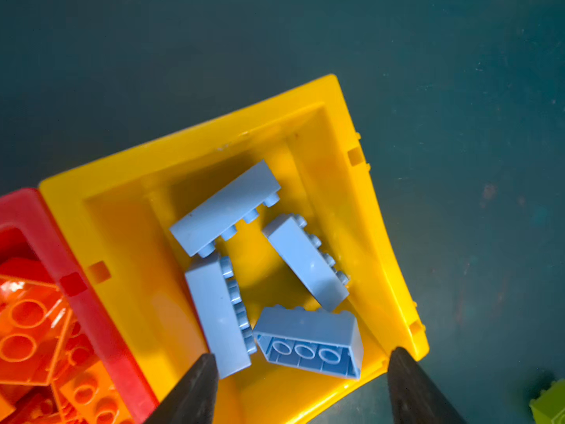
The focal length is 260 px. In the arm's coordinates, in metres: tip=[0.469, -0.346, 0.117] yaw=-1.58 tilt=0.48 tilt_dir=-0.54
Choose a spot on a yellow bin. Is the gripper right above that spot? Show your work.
Yellow bin: at (320, 178)
Going straight down, the gripper lands at: (262, 275)
Gap right in the picture ≈ 0.030 m
Gap up in the picture ≈ 0.062 m
Picture right, in the arm's axes = (cos(yaw), sin(yaw)) = (cos(-1.58), sin(-1.58)) = (-0.009, -1.000)
Picture up, in the arm's axes = (-sin(yaw), cos(yaw)) = (1.000, -0.009)
Move = gap right · picture right + gap up · picture up = 0.030 · (-0.009, -1.000) + 0.062 · (1.000, -0.009) = (0.062, -0.031) m
Goal = tip + move = (0.469, -0.346) + (0.062, -0.031) = (0.531, -0.377) m
Length of the move = √(0.062² + (-0.031)²) = 0.069 m
Lined up (within 0.02 m)? 0.069 ≥ 0.02, so no
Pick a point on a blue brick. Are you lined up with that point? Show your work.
Blue brick: at (211, 222)
Going straight down, the gripper lands at: (262, 275)
Gap right in the picture ≈ -0.031 m
Gap up in the picture ≈ 0.040 m
Picture right, in the arm's axes = (cos(yaw), sin(yaw)) = (cos(-1.58), sin(-1.58)) = (-0.009, -1.000)
Picture up, in the arm's axes = (-sin(yaw), cos(yaw)) = (1.000, -0.009)
Move = gap right · picture right + gap up · picture up = -0.031 · (-0.009, -1.000) + 0.040 · (1.000, -0.009) = (0.040, 0.031) m
Goal = tip + move = (0.469, -0.346) + (0.040, 0.031) = (0.509, -0.315) m
Length of the move = √(0.040² + 0.031²) = 0.051 m
Lined up (within 0.02 m)? 0.051 ≥ 0.02, so no
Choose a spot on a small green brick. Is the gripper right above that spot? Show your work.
Small green brick: at (560, 406)
Going straight down, the gripper lands at: (262, 275)
Gap right in the picture ≈ 0.295 m
Gap up in the picture ≈ -0.146 m
Picture right, in the arm's axes = (cos(yaw), sin(yaw)) = (cos(-1.58), sin(-1.58)) = (-0.009, -1.000)
Picture up, in the arm's axes = (-sin(yaw), cos(yaw)) = (1.000, -0.009)
Move = gap right · picture right + gap up · picture up = 0.295 · (-0.009, -1.000) + (-0.146) · (1.000, -0.009) = (-0.149, -0.294) m
Goal = tip + move = (0.469, -0.346) + (-0.149, -0.294) = (0.320, -0.640) m
Length of the move = √((-0.149)² + (-0.294)²) = 0.330 m
Lined up (within 0.02 m)? 0.330 ≥ 0.02, so no
